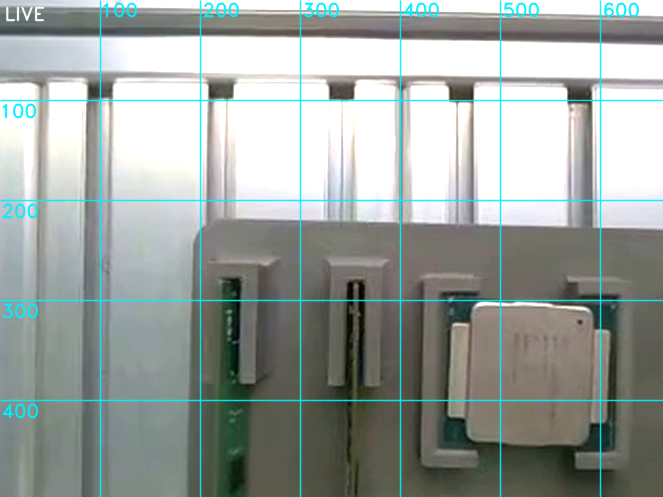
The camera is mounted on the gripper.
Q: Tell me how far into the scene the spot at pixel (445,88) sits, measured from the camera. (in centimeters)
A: roughly 25.7 centimetres
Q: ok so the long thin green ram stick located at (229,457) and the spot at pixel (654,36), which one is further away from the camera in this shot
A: the spot at pixel (654,36)
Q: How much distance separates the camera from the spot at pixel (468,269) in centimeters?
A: roughly 24.5 centimetres
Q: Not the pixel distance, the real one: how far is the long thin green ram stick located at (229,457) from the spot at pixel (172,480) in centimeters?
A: roughly 3.4 centimetres
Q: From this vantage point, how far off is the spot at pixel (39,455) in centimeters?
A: roughly 25.2 centimetres
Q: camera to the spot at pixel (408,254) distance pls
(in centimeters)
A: roughly 24.7 centimetres
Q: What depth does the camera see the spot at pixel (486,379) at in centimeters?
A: roughly 23.0 centimetres
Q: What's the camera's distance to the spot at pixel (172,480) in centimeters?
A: roughly 24.8 centimetres
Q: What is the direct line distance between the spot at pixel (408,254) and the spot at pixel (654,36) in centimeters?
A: roughly 11.6 centimetres
